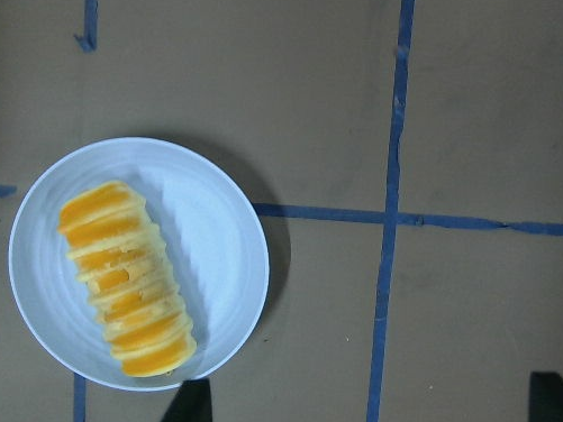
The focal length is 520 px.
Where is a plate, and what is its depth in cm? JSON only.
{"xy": [211, 231], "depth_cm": 41.8}
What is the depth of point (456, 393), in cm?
43.6
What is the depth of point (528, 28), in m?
0.40
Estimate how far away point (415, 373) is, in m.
0.43
